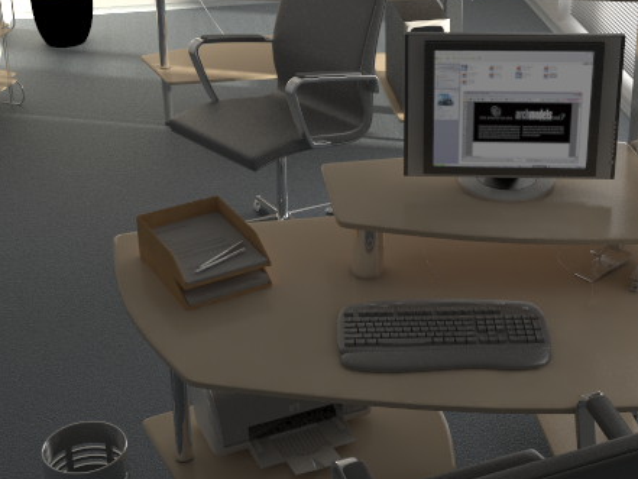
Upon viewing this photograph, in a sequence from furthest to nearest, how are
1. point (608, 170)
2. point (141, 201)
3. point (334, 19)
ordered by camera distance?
point (141, 201)
point (334, 19)
point (608, 170)

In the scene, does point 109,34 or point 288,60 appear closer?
point 288,60

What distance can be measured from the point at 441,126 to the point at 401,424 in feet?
2.66

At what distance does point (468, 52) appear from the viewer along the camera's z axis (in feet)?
9.91

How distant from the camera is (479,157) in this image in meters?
3.15

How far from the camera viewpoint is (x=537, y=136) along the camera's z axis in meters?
3.11

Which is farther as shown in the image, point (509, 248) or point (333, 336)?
point (509, 248)

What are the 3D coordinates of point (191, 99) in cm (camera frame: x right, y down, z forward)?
(-61, -67, 614)

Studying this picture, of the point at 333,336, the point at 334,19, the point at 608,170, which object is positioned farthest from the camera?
the point at 334,19

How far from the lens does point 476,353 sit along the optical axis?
284 cm

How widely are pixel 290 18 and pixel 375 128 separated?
119 centimetres

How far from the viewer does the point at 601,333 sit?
2.93 m

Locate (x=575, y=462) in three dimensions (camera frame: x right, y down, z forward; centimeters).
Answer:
(40, 35, 204)

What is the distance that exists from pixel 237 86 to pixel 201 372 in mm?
3595

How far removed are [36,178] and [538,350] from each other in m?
3.10

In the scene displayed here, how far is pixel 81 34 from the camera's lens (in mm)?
6789

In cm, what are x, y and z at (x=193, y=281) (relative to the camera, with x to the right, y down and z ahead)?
(-30, 10, 304)

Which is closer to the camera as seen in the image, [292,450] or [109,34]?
[292,450]

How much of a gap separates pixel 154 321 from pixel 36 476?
0.92 m

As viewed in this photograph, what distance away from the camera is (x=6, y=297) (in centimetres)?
456

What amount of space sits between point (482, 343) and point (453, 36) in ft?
2.38

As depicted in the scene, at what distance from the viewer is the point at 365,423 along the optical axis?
134 inches

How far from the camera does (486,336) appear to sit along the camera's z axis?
288 centimetres
